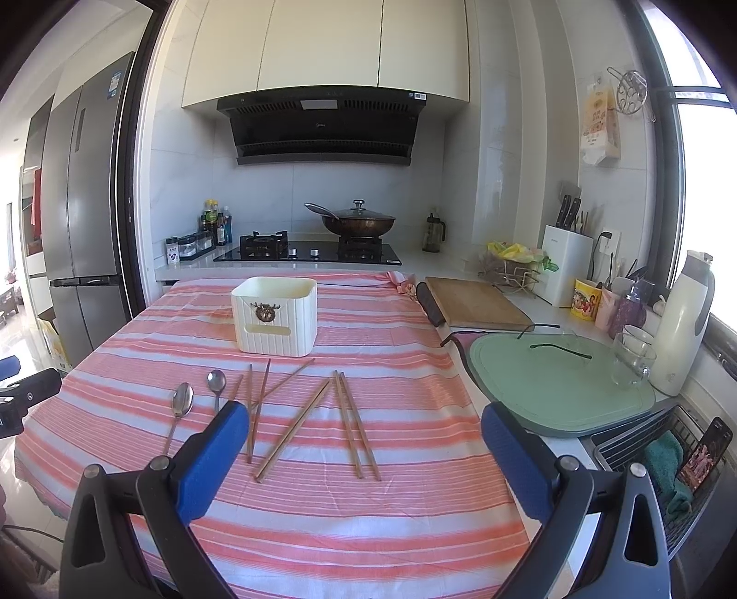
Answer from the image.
depth reading for pixel 476,408 = 40.7 centimetres
farther object (pixel 236,325 | pixel 323,482) = Pixel 236,325
estimated depth of pixel 441,457 = 33.9 centimetres
pixel 424,355 z-depth = 56.1 centimetres
